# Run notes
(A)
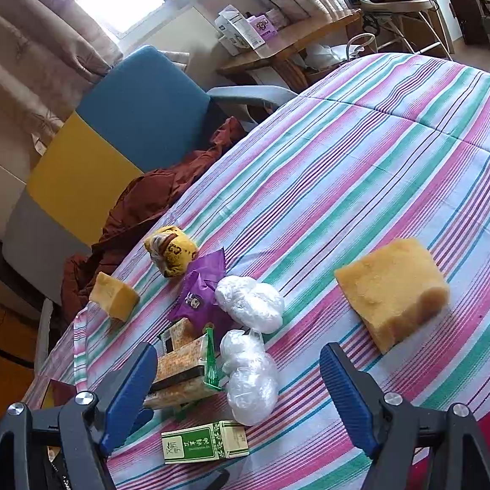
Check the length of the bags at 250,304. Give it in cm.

6.6

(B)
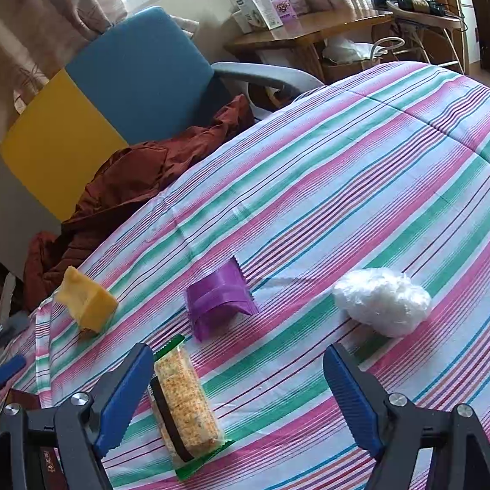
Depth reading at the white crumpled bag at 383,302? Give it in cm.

13.9

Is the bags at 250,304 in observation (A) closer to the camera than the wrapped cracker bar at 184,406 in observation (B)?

no

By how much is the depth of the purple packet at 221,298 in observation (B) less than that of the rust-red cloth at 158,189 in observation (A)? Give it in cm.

35.4

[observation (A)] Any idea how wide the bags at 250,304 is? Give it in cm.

4.0

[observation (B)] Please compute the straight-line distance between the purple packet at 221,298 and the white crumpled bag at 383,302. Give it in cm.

11.8

